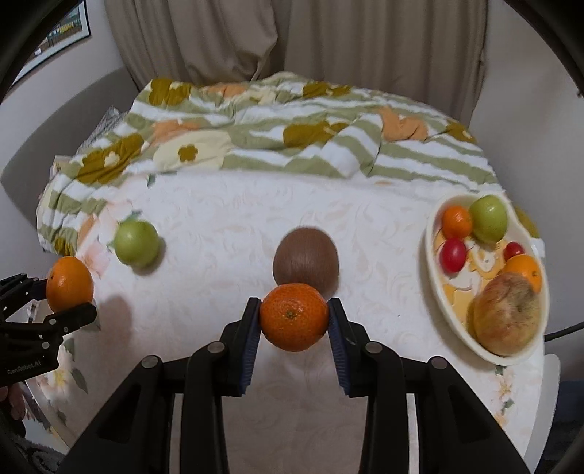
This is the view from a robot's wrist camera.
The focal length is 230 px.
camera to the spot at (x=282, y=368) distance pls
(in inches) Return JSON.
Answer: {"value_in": 6.2}
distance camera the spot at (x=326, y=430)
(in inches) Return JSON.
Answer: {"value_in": 5.1}
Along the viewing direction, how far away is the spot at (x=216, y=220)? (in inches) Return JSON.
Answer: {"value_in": 9.5}
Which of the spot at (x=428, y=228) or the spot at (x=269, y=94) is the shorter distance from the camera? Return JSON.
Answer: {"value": "spot at (x=428, y=228)"}
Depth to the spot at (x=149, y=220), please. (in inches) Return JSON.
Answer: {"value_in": 9.8}
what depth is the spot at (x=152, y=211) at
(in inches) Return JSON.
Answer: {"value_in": 10.1}
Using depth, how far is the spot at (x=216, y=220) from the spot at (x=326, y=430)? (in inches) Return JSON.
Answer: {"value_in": 9.1}
